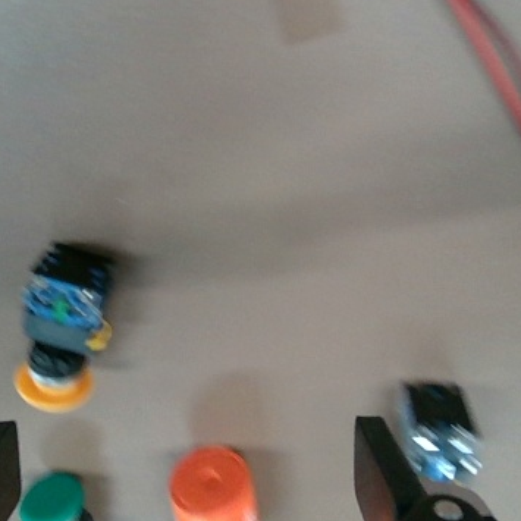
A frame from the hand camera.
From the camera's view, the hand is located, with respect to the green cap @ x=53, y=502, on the right.
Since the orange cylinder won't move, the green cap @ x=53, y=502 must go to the right in the image to meet it.
